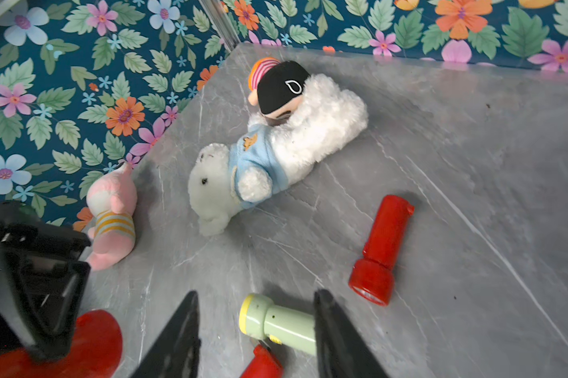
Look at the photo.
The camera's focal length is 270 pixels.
1. Which way is the red flashlight at x=371, y=280 from the gripper, left or right?
right
2. How far must you still advance to be level with the red flashlight at x=371, y=280? A rough figure will do.
15 centimeters
3. find the forward offset of the plush toy at x=254, y=156 from the fingertips along the approach axis
A rough figure will do.
29 centimeters
